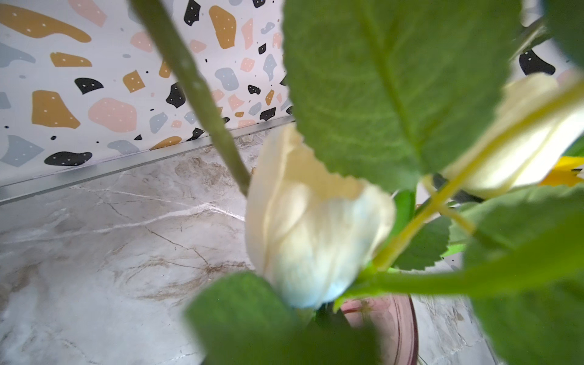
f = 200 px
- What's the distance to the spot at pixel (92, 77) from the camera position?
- 24.9 cm.
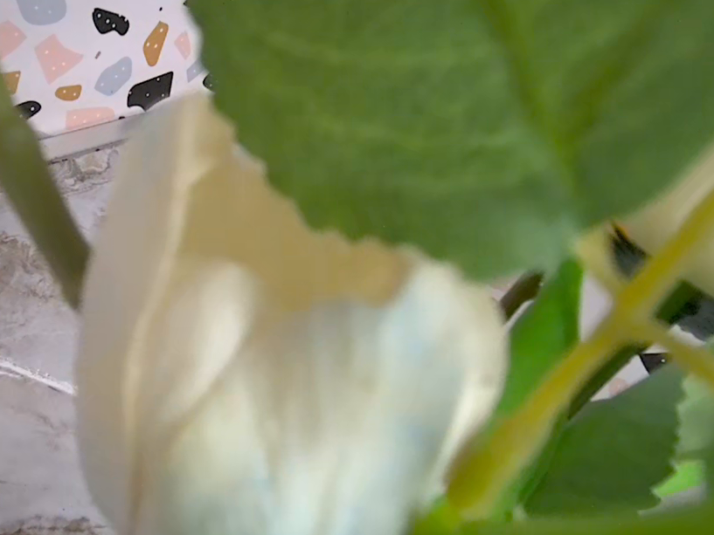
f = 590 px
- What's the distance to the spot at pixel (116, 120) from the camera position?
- 48.7 cm.
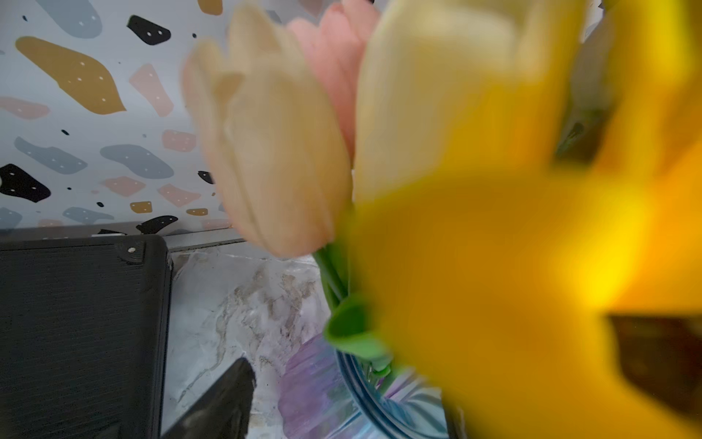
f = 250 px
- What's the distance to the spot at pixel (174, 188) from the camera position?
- 29.5 cm.
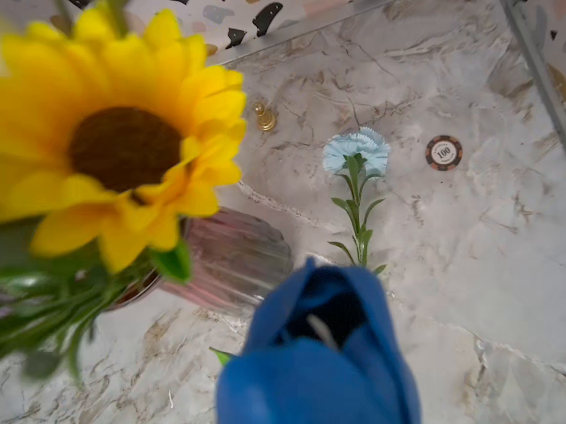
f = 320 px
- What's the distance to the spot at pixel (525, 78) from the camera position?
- 34.9 cm.
